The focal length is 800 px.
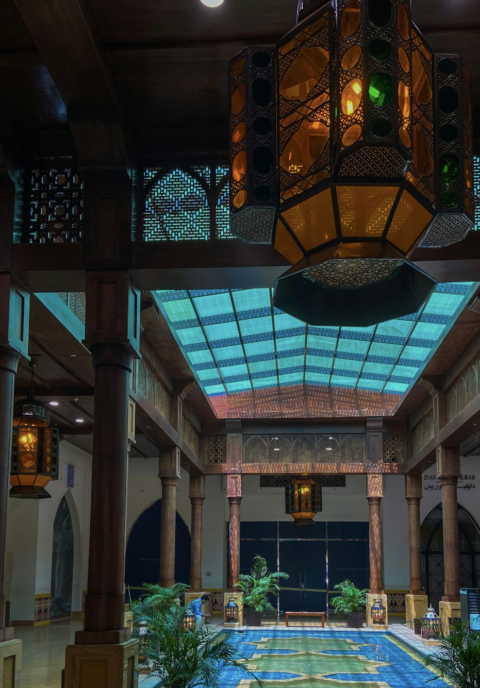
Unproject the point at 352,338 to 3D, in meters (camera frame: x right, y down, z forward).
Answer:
(2.24, -0.11, 15.99)

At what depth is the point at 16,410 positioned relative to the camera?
383 inches

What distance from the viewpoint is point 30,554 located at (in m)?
19.3

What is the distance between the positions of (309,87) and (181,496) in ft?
72.7

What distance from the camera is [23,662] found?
12.7 meters

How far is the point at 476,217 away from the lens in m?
6.63

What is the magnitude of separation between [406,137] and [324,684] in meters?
9.16

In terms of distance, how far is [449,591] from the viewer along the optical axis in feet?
49.7

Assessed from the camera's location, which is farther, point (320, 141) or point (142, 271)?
point (142, 271)

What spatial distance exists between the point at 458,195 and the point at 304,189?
0.76 m

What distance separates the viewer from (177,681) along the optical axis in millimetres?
6681

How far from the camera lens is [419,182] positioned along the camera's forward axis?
326 centimetres

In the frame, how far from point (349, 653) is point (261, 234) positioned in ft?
39.6

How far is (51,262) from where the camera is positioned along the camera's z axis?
6758 mm

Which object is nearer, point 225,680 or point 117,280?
point 117,280

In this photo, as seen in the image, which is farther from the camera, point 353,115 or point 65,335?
point 65,335

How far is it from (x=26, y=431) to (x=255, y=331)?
660 cm

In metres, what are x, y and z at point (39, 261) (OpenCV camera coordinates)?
(-1.69, -0.70, 6.76)

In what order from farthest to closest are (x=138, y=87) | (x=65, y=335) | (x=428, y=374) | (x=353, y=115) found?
1. (x=428, y=374)
2. (x=65, y=335)
3. (x=138, y=87)
4. (x=353, y=115)

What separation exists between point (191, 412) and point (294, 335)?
3.59 meters

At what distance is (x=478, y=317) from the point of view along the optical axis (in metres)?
11.5

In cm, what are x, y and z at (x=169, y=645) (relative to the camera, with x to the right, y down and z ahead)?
(-60, 256, 682)

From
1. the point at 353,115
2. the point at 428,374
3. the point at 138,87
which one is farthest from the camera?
the point at 428,374
